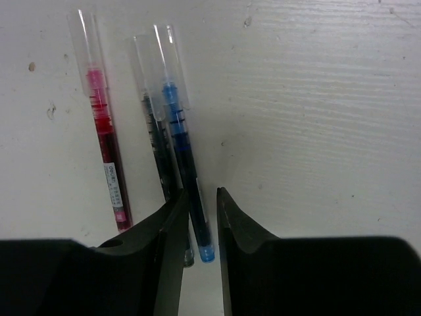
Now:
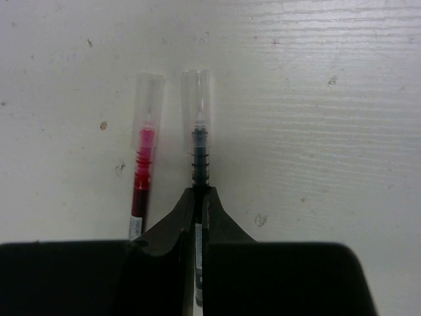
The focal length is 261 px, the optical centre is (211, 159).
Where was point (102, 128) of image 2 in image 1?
[30, 69]
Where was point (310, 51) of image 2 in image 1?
out of view
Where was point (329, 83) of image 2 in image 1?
[245, 23]
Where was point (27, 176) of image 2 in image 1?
out of view
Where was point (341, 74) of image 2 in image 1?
[256, 13]
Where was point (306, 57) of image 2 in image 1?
out of view
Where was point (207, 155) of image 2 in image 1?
moved
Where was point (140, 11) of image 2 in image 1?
out of view
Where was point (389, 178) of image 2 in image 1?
[303, 122]
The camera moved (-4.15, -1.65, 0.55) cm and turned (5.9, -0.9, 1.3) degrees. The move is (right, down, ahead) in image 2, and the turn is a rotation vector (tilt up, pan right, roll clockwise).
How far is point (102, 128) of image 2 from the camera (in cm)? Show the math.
Match in image 1: (30, 69)
Lens distortion: small
With the camera's turn undone = (30, 69) rotated by (-5.9, 0.9, -1.3) degrees = (39, 103)
Shift in x = 39 - 102 = -63 px
Pixels from centre = 39 - 211 = -172 px
Depth = (focal length × move right - pixels from centre × move ahead) / shift = (261 × (-4.15) - (-172) × 0.55) / (-63) = (-1083.15 - (-94.6)) / (-63) = -988.55 / (-63) = 15.7 cm
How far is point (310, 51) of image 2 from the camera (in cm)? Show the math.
Match in image 1: out of view, so can't triangulate
Depth ≈ 12.8 cm
